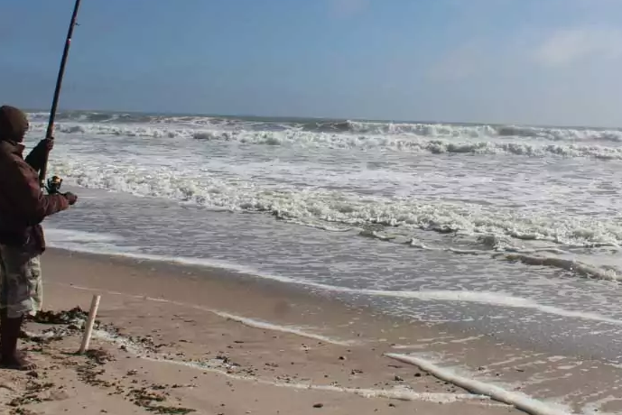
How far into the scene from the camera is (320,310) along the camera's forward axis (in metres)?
6.16

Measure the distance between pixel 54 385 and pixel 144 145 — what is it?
22952 millimetres

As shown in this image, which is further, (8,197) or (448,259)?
(448,259)

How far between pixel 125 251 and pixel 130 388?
4672 millimetres

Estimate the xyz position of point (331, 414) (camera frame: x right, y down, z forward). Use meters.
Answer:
(0.12, 1.13, 3.86)

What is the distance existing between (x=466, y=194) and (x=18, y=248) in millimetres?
9973

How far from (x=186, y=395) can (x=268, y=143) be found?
80.3ft

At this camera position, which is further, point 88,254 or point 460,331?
point 88,254

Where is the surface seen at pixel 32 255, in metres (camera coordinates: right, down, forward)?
(-1.65, 0.29, 4.44)

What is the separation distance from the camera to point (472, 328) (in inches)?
218

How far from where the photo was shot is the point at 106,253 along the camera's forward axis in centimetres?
858

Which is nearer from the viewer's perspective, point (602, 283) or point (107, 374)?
point (107, 374)

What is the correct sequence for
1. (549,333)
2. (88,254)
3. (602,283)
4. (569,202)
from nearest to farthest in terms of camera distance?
(549,333), (602,283), (88,254), (569,202)

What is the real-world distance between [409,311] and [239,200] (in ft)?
22.1

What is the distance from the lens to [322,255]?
8347 millimetres

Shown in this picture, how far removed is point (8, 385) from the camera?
4153 mm

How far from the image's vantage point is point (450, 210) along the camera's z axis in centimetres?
1091

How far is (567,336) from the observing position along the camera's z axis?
5.31 m

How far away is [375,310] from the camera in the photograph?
20.0 feet

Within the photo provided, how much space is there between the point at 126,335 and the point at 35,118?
159 ft

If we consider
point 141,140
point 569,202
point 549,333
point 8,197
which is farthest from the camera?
point 141,140

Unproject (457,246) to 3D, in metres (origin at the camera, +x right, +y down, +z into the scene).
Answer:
(1.85, 0.50, 8.71)

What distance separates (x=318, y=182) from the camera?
15.0 m
